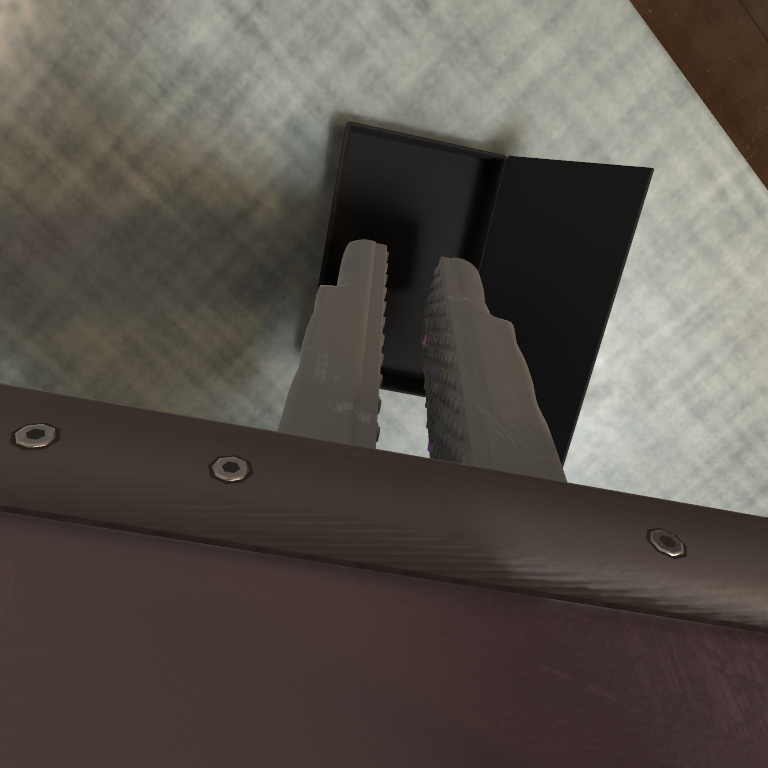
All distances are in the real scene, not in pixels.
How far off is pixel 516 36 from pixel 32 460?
0.634 feet

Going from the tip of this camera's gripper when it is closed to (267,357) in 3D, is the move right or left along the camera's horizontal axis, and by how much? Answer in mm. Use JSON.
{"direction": "left", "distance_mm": 48}

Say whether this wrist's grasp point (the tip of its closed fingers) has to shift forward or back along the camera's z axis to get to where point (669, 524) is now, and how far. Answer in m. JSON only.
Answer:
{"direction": "back", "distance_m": 0.107}

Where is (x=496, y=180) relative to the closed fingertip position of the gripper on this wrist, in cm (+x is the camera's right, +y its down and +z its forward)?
(2.9, -3.6, 1.5)

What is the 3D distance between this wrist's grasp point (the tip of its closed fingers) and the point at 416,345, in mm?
44

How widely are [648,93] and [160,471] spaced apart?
0.20 metres

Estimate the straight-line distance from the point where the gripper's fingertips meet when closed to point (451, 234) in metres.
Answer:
0.04

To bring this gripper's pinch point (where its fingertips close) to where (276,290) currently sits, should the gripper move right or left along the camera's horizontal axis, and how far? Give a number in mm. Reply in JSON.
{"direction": "left", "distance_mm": 43}

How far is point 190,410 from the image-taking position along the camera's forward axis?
231 millimetres

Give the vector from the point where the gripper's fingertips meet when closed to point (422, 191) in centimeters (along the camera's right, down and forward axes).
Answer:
(0.7, -3.6, 2.6)

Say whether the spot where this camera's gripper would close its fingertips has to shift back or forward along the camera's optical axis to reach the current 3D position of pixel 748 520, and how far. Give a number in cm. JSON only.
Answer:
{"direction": "back", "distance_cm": 10.3}

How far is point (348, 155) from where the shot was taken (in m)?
0.21

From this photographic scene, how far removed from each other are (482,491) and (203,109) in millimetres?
176

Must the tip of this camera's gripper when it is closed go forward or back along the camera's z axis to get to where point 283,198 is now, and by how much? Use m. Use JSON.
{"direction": "forward", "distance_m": 0.027}

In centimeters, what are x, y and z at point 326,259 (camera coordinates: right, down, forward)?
(-1.9, -4.0, 20.4)

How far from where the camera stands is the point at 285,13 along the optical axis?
195 millimetres

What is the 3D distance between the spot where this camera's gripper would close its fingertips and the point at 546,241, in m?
0.04

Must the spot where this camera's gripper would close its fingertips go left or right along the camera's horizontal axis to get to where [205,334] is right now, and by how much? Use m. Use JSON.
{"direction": "left", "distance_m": 0.069}

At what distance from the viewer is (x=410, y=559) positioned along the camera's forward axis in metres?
0.06

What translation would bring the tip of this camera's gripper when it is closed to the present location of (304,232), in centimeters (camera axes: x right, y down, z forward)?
(-3.3, -2.3, 3.0)
